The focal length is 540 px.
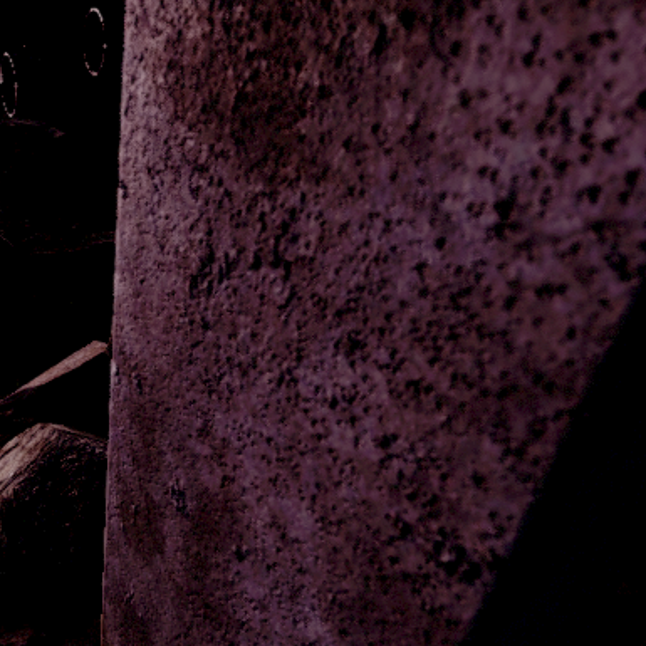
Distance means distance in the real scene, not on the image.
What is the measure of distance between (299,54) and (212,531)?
0.48 metres

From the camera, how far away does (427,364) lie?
13.6 inches

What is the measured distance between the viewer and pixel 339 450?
1.37ft

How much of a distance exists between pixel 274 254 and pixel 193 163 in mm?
153

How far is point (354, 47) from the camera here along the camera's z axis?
0.37 metres

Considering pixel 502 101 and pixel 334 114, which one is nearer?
pixel 502 101

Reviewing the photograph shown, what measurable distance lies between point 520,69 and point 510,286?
109mm

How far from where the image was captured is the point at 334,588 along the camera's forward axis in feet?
1.43

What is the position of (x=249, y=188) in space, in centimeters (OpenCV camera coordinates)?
(-6, -11, 48)

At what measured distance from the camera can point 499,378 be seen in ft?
1.00

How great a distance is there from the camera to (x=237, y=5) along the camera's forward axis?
465 millimetres

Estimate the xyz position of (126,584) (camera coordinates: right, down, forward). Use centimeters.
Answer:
(-32, 42, 83)

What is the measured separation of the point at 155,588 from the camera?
74cm

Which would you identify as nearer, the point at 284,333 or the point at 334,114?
the point at 334,114

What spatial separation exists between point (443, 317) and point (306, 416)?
17cm

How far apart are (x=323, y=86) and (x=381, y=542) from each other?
1.10 ft

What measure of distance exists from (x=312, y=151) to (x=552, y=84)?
18cm

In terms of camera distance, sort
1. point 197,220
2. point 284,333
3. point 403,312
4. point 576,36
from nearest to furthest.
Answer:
point 576,36 < point 403,312 < point 284,333 < point 197,220

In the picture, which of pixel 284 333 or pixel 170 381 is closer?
pixel 284 333

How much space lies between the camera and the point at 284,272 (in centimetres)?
45

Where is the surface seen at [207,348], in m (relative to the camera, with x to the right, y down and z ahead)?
(-0.12, 0.03, 0.56)

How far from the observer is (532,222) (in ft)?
0.94

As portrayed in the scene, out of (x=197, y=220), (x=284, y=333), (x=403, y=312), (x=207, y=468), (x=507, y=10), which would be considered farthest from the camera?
(x=207, y=468)
